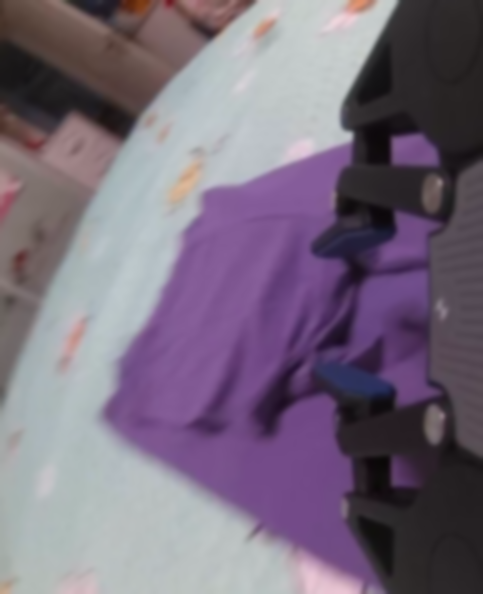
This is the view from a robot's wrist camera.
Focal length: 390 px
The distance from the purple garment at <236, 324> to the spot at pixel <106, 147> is 2.315 m.
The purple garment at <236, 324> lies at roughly 0.258 m from the camera.
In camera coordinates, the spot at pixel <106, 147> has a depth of 2.200 m.
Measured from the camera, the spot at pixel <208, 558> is 0.191 m away.
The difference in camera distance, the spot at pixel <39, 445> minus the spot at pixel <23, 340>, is -1.357 m.
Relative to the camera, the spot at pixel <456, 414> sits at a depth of 0.057 m.
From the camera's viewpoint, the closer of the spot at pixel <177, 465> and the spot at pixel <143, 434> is the spot at pixel <177, 465>.
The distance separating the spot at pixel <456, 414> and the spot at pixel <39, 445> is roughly 0.651 m.
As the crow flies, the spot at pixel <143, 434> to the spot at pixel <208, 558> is 0.133 m.
